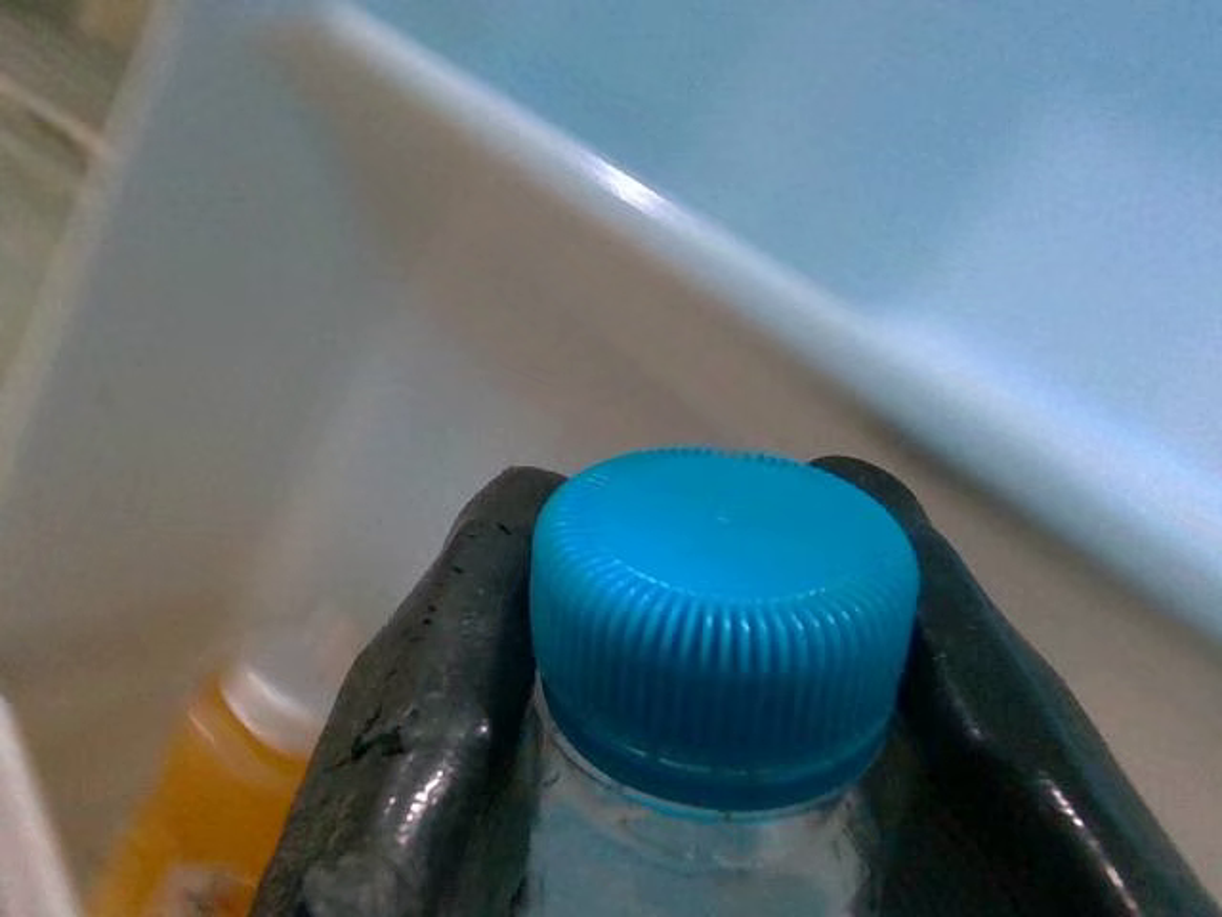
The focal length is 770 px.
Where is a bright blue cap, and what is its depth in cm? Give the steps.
Location: (722, 597)
Opposite edges: (531, 611), (905, 648)
Span in the image = √((905 - 531)² + (648 - 611)²) = 376 px
Actual span ≈ 3.0 cm
Depth = focal length × actual span / span in the image = 770 × 3.0 / 376 = 6.1 cm
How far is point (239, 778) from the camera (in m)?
0.196
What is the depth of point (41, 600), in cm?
23.2
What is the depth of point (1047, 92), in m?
0.137
